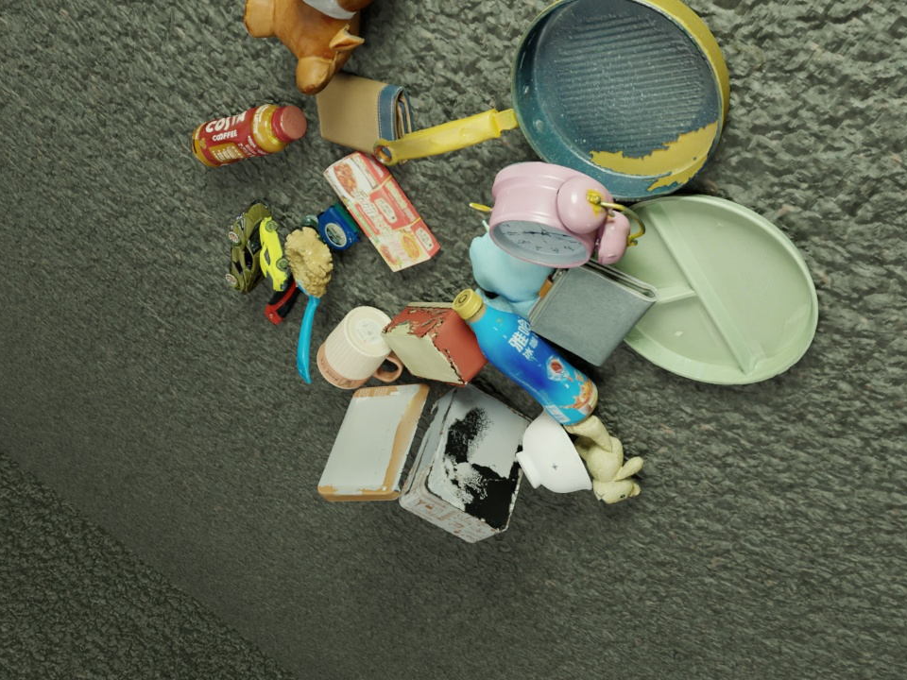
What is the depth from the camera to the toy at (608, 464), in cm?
109.3
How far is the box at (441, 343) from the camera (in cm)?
108.2
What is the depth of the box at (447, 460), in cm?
115.6
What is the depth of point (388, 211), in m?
1.036
